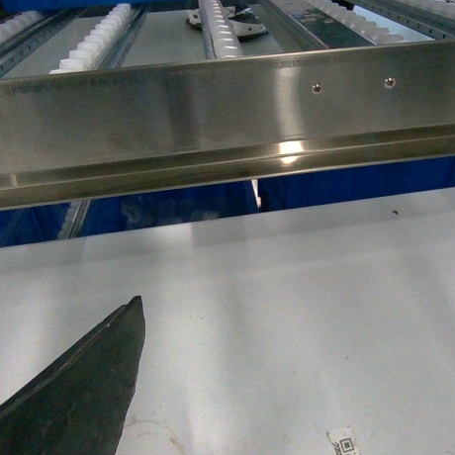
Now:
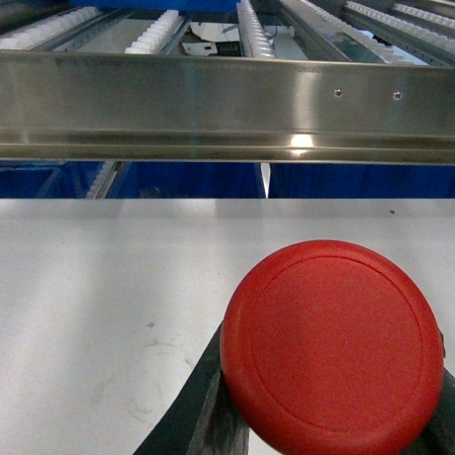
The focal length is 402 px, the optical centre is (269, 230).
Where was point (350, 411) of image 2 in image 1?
out of view
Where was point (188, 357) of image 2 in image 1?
[174, 435]
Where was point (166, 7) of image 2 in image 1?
[116, 1]
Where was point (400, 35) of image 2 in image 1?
[379, 0]
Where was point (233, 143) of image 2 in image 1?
[199, 164]
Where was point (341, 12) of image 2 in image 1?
out of view
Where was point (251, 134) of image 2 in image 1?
[218, 150]
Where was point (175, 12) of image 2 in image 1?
[126, 5]
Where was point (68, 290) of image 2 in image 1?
[26, 364]
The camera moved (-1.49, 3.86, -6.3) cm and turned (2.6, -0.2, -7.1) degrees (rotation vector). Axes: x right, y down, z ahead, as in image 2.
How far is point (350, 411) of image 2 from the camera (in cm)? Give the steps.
In image 1: out of view, so can't triangulate
Estimated depth: about 6.1 cm
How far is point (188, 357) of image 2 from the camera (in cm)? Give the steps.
In image 1: (174, 435)
Lens distortion: small
Without the rotation = (174, 435) rotated by (-2.6, 0.2, 7.1) degrees = (147, 445)
Shift in y = 445 - 357 = 88 px
Pixels from centre = 445 - 230 = 215 px
Depth = (focal length * move down - pixels from centre * move ahead) / shift = (402 * 3.86 - 215 * (-6.3)) / 88 = (1551.72 - (-1354.5)) / 88 = 2906.22 / 88 = 33.0 cm
